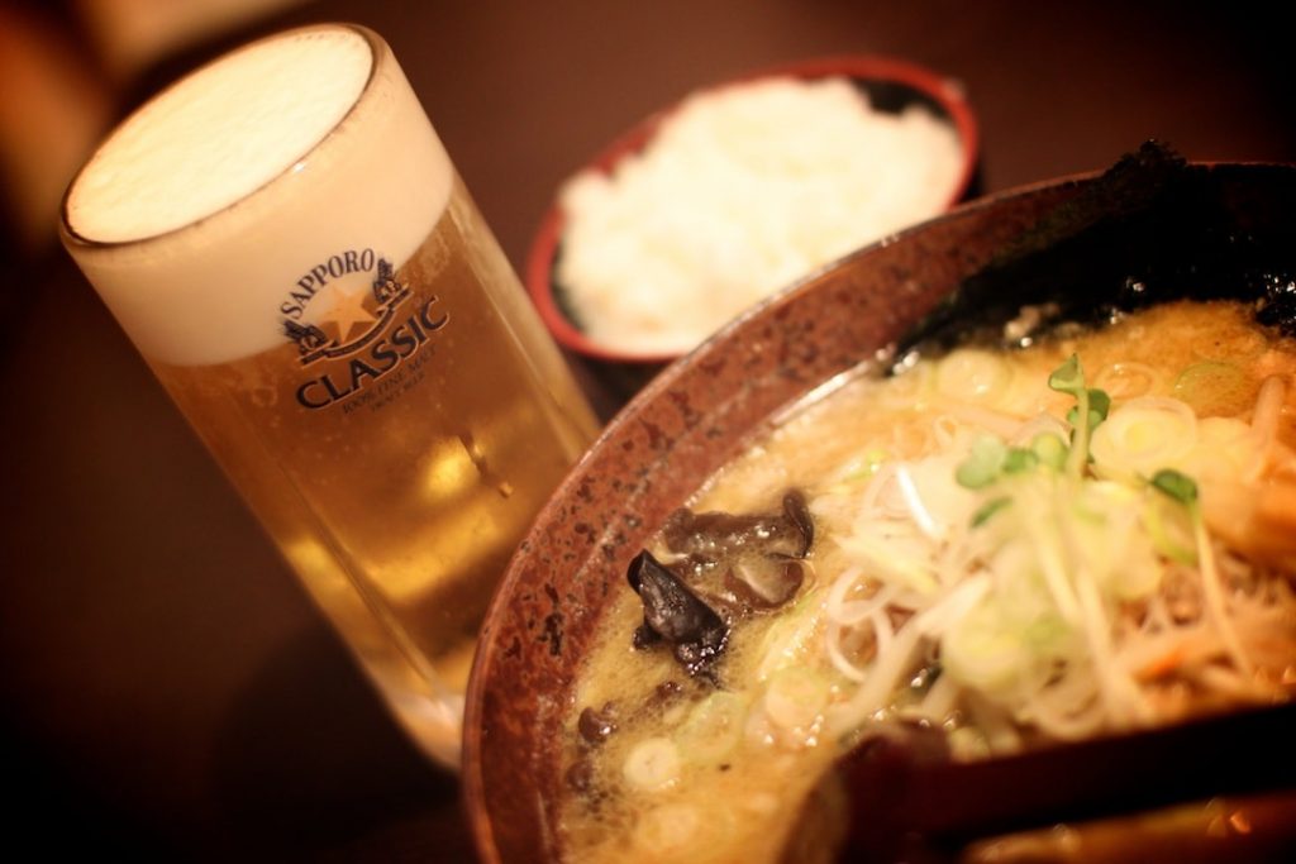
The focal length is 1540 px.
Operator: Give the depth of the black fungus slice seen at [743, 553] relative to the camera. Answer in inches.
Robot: 11.3
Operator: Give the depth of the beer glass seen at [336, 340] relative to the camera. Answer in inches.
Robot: 10.8
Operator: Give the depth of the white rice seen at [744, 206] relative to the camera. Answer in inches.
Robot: 15.8
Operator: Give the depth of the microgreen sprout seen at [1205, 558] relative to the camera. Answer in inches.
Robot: 9.4
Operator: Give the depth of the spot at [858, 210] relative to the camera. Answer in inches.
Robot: 15.3
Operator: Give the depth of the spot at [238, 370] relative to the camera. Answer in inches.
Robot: 10.8
